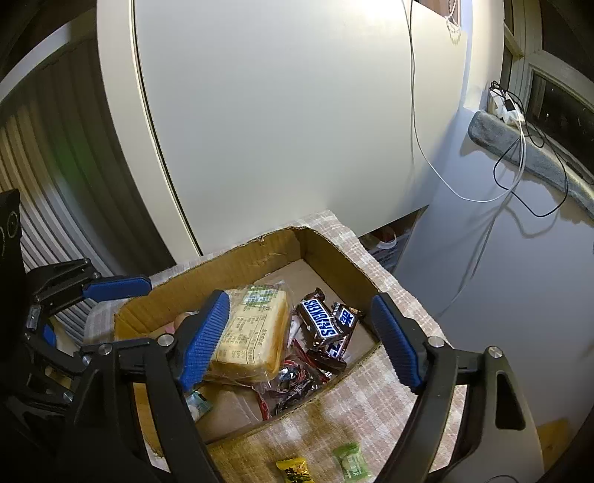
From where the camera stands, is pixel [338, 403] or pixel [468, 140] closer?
Pixel [338, 403]
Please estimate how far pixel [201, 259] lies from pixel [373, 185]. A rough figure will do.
14 in
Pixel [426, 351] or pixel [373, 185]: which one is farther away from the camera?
Pixel [373, 185]
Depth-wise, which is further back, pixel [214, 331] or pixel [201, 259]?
Pixel [201, 259]
